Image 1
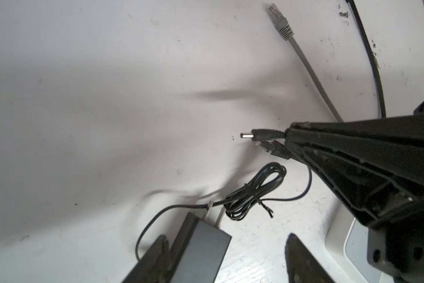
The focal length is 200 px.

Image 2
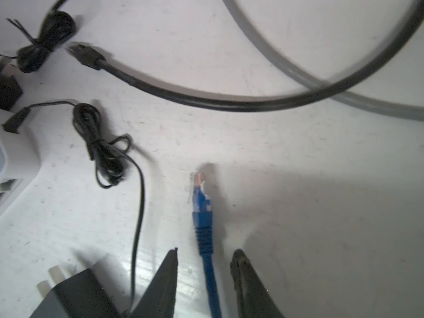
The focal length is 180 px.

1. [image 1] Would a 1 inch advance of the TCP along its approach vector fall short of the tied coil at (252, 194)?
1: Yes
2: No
1
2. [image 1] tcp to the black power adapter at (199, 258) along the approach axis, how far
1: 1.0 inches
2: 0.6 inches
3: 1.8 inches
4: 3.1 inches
1
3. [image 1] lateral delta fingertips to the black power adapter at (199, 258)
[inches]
left 0.7 inches
